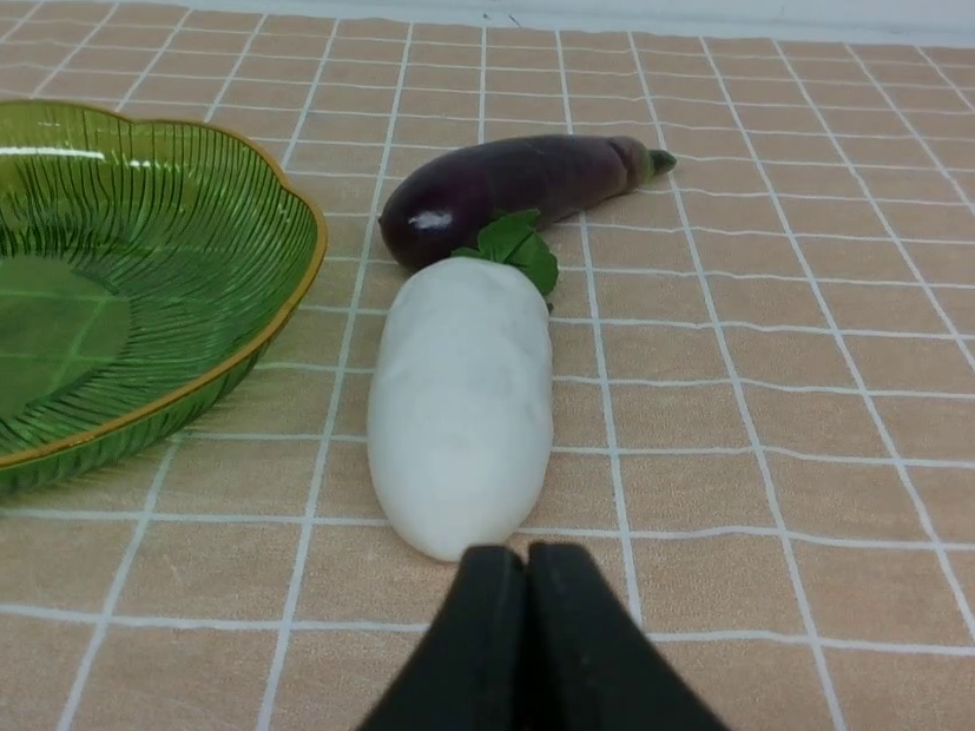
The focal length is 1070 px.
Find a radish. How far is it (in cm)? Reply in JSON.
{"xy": [460, 388], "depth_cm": 30.7}
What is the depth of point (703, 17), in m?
0.717
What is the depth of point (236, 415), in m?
0.366
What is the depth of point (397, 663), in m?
0.283
